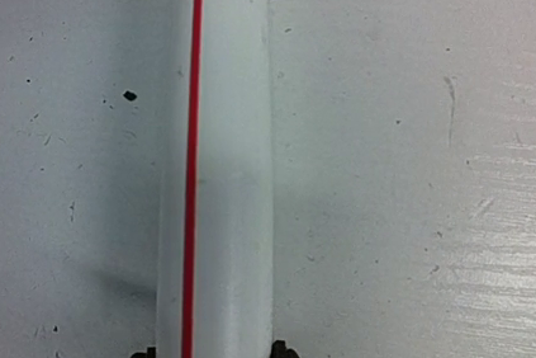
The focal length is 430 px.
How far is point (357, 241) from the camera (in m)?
0.10
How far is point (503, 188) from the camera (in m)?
0.09
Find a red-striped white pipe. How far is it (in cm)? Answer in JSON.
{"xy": [213, 309], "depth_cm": 8.5}
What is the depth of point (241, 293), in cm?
8.7
